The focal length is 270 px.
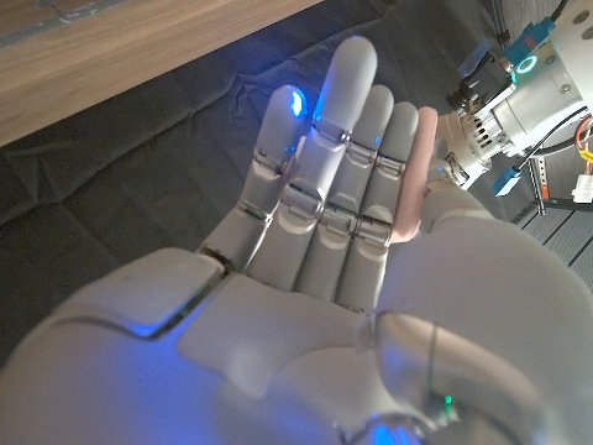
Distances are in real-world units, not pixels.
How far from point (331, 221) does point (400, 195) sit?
3.1 centimetres

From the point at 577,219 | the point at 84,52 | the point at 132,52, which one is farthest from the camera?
the point at 577,219

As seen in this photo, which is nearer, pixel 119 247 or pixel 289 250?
pixel 289 250

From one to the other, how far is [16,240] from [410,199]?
27.33 inches

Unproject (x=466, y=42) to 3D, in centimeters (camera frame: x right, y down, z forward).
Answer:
(49.0, -47.8, 74.8)

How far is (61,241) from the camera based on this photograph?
22.33 inches

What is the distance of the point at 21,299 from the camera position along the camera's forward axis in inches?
22.38

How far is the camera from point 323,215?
106mm

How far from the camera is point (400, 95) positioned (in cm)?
71.3

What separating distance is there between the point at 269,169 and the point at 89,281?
63.6 cm

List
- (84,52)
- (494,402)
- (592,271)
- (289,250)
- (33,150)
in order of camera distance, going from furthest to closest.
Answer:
1. (592,271)
2. (33,150)
3. (84,52)
4. (289,250)
5. (494,402)

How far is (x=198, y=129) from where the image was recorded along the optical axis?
59.4cm

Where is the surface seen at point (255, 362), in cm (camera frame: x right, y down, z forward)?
(-0.8, 2.8, 5.9)

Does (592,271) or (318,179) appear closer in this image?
(318,179)

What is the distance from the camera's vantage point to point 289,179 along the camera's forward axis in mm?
105

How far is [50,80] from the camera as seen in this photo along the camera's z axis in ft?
1.293

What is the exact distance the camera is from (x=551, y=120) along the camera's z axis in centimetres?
17.6

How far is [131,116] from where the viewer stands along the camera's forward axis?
22.08 inches

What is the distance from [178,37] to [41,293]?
0.498 metres

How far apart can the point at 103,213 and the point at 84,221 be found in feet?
0.109

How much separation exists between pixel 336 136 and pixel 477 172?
0.638ft

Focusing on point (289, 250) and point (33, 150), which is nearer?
point (289, 250)

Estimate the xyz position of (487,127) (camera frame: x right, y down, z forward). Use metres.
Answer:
(0.153, -0.070, 0.205)
